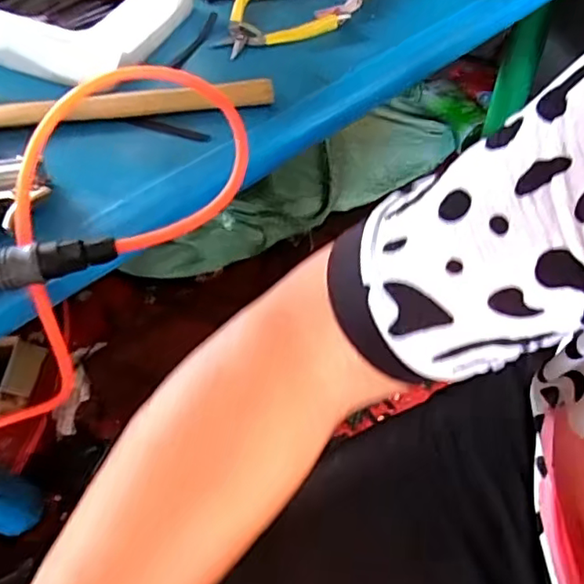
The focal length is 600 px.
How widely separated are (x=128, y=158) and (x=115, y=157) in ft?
0.036

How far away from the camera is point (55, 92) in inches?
22.91

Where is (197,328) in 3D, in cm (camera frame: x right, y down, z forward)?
(-15.0, 5.3, 102.6)

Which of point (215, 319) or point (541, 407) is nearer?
point (541, 407)

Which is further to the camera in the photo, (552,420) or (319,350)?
(552,420)

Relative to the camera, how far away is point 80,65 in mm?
550

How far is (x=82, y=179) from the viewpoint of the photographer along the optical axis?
1.658 ft

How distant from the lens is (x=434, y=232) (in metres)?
0.225

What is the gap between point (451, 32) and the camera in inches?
23.76

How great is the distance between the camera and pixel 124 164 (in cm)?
51.5

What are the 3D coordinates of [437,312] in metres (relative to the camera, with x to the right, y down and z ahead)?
(0.055, 0.007, 0.225)

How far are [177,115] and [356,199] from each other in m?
0.610

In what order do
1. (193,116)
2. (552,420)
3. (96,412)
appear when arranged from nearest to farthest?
(552,420) < (193,116) < (96,412)

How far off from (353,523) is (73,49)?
45.5 centimetres

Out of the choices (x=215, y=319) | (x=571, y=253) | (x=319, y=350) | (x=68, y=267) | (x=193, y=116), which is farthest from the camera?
(x=215, y=319)

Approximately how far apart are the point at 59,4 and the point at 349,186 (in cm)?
58.6

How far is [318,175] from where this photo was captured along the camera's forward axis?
104.6 cm

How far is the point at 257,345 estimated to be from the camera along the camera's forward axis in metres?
0.253

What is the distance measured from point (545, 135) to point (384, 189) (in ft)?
3.074

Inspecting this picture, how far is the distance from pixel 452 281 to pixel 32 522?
2.534 ft

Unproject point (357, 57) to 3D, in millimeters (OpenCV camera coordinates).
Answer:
(67, -239, 579)

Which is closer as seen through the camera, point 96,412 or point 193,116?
point 193,116

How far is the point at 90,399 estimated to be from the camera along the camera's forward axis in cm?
95.1
